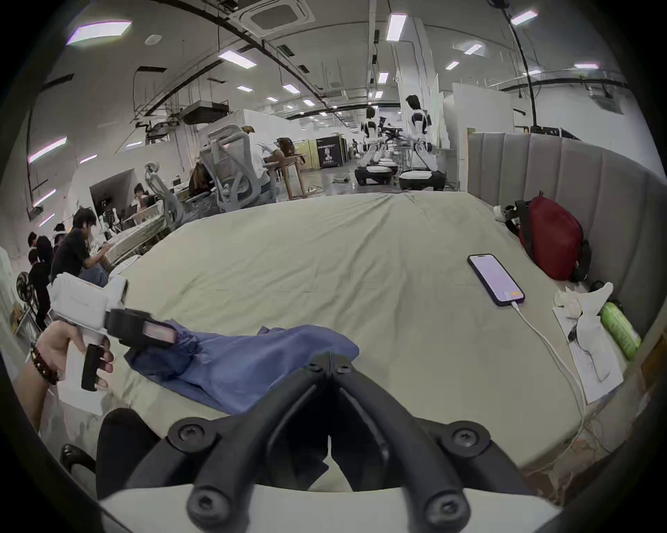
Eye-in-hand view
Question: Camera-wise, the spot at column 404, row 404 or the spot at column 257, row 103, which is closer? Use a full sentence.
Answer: Checking the spot at column 404, row 404 against the spot at column 257, row 103, the one with less depth is the spot at column 404, row 404.

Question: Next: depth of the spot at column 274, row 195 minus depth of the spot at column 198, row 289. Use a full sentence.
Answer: Measured from the camera, the spot at column 274, row 195 sits behind the spot at column 198, row 289 by 1.23 meters.

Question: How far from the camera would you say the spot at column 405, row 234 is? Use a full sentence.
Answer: The picture puts the spot at column 405, row 234 at a depth of 0.54 meters.

